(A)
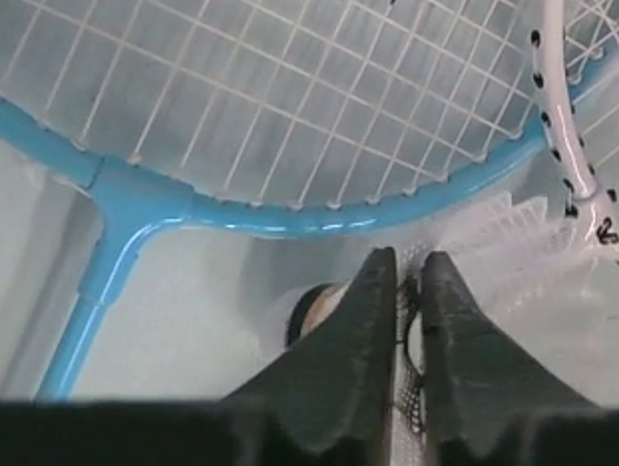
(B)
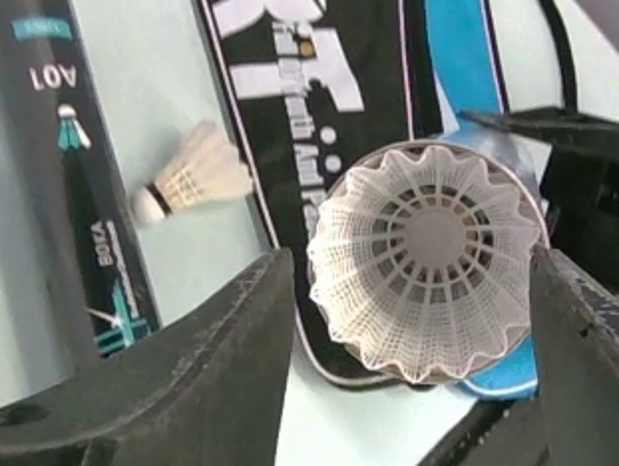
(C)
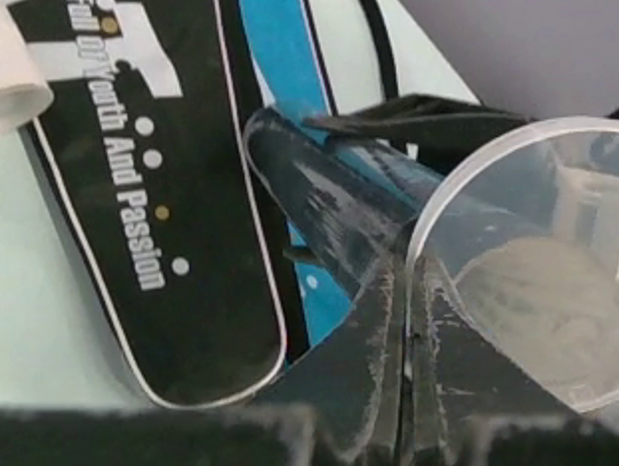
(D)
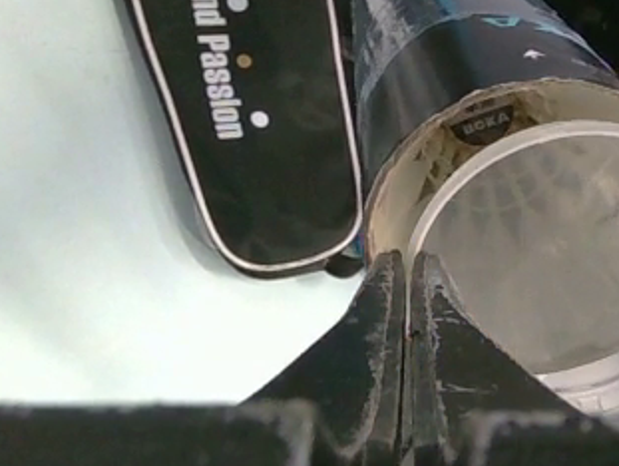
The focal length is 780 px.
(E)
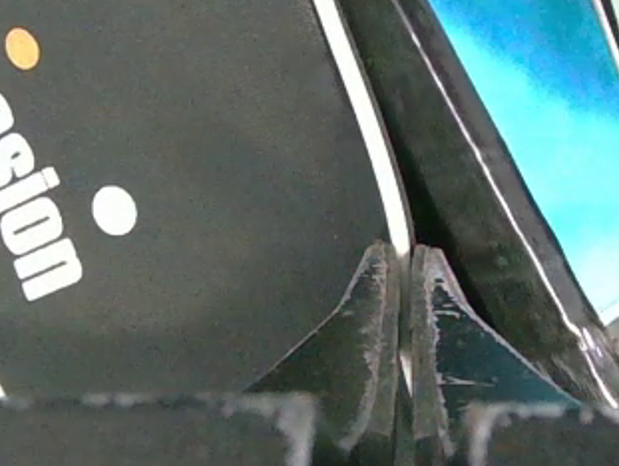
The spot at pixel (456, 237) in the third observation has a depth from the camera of sixteen centimetres.
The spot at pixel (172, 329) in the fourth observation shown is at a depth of forty-six centimetres.
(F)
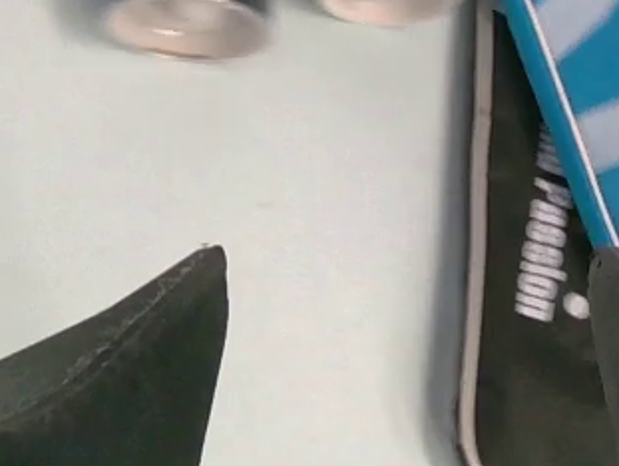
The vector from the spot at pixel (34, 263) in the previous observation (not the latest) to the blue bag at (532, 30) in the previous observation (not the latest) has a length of seventeen centimetres.
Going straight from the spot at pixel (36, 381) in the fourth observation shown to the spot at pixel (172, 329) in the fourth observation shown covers eight centimetres.
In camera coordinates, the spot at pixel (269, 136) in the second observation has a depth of sixty-two centimetres.
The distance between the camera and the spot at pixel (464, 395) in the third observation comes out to eight centimetres.
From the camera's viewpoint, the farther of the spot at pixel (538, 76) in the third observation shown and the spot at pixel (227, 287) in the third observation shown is the spot at pixel (538, 76) in the third observation shown.
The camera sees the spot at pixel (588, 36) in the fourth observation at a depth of thirty-two centimetres.
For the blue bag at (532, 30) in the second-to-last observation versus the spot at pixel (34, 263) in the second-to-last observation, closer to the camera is the spot at pixel (34, 263) in the second-to-last observation.
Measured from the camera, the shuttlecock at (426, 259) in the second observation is twenty centimetres away.
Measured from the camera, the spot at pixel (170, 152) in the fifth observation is seventeen centimetres away.
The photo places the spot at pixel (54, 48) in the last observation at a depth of thirty-three centimetres.
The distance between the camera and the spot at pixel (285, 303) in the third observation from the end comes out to fifty centimetres.
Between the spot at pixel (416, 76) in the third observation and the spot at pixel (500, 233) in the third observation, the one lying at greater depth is the spot at pixel (416, 76) in the third observation.
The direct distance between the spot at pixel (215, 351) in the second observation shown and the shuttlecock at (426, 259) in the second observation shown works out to eleven centimetres.
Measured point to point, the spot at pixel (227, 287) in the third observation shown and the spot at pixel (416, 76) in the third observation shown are thirty-seven centimetres apart.
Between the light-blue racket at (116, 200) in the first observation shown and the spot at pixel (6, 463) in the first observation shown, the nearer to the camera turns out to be the spot at pixel (6, 463) in the first observation shown.
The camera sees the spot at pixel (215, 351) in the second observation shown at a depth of ten centimetres.
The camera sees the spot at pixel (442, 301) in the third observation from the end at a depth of eleven centimetres.
